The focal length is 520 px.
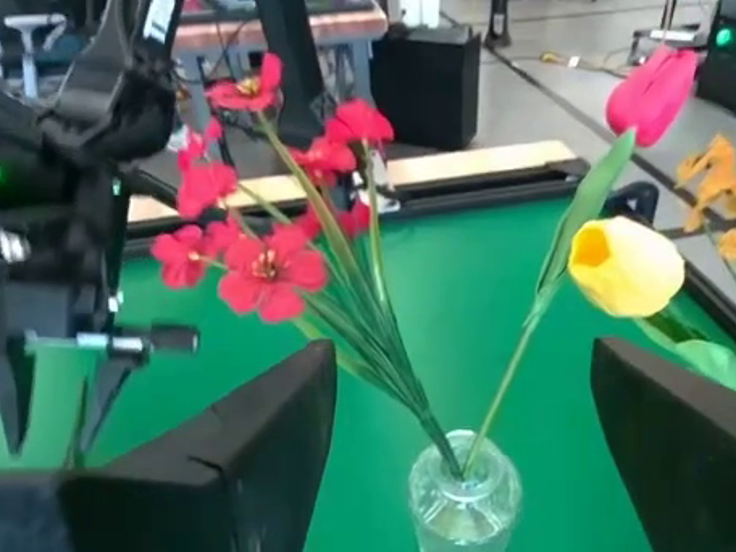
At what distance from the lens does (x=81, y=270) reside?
0.370 metres

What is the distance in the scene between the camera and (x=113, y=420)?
507mm

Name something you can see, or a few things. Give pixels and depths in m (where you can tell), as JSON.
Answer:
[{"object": "red blossom spray", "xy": [273, 254], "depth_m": 0.229}, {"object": "red tulip", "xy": [652, 86]}]

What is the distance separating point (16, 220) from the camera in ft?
1.156

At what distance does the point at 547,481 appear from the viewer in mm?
409

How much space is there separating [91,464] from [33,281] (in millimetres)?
195

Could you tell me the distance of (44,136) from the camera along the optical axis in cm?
37.0

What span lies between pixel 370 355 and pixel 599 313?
0.379 m

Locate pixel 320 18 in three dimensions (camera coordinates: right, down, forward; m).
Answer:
(-0.163, -0.908, 1.857)

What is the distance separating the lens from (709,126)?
2934mm

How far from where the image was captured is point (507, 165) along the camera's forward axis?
2.728ft

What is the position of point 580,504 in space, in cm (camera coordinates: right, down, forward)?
(16.4, 17.6, 39.1)

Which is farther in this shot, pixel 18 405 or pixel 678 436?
pixel 18 405

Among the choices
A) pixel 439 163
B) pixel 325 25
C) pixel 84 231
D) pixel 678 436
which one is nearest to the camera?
pixel 678 436

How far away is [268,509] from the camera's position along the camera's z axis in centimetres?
7.0

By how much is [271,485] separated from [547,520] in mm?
380

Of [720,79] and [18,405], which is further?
[720,79]

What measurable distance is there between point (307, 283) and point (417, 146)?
2.794m
